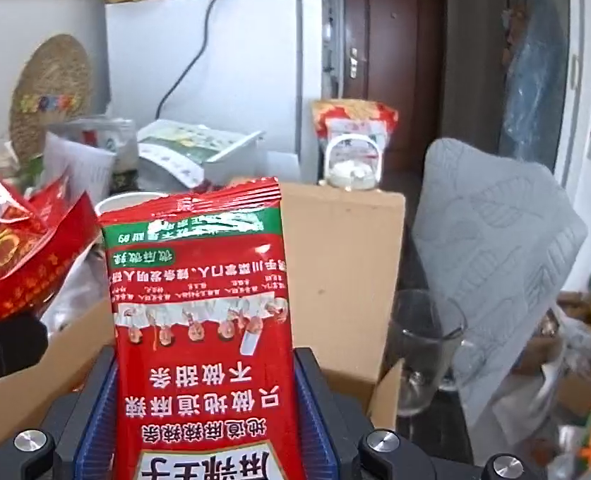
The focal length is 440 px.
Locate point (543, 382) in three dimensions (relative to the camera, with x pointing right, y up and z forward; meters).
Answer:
(0.874, -0.469, 1.266)

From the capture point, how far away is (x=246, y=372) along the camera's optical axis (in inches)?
4.12

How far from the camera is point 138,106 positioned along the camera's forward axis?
3.126 feet

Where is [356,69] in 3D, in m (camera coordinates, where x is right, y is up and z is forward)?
(0.578, 1.462, 3.567)

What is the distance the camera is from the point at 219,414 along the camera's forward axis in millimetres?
98

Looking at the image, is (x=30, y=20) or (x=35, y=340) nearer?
(x=35, y=340)

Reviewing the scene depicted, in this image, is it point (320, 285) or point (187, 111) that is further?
point (187, 111)

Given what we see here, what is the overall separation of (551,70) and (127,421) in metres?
2.068

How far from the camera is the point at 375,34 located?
11.224 ft

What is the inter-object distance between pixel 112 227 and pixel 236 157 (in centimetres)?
49.4

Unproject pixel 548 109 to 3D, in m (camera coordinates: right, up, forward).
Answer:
(1.148, 0.556, 1.637)

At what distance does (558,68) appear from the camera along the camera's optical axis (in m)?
1.534

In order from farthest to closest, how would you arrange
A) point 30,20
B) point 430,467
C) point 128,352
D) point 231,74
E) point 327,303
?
point 231,74, point 30,20, point 327,303, point 128,352, point 430,467

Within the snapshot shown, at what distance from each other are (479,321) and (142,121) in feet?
2.760

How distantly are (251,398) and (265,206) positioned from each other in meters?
0.056

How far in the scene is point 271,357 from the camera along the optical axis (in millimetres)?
107

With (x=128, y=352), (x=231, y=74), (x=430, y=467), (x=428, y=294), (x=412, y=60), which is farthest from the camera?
(x=412, y=60)

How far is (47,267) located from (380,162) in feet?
2.068

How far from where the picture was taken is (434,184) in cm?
78.4

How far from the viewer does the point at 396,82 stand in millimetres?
3569

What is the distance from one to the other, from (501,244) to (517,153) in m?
1.512

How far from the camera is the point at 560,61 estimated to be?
1.515 m

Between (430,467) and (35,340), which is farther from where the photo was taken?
(35,340)
